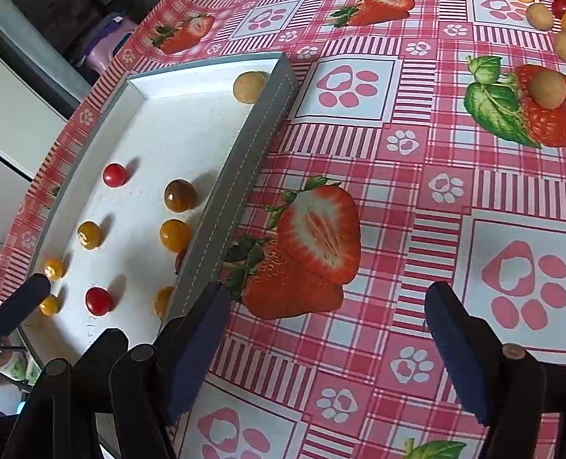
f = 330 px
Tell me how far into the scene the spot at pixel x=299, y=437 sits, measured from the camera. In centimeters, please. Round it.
about 14 cm
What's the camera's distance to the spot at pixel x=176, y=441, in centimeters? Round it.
about 16 cm
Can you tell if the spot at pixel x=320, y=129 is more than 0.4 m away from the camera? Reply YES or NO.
NO
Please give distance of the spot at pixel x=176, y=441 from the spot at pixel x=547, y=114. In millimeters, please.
about 309 mm
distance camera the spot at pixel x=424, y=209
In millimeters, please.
about 158 mm
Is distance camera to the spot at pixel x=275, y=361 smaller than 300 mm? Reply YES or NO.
YES
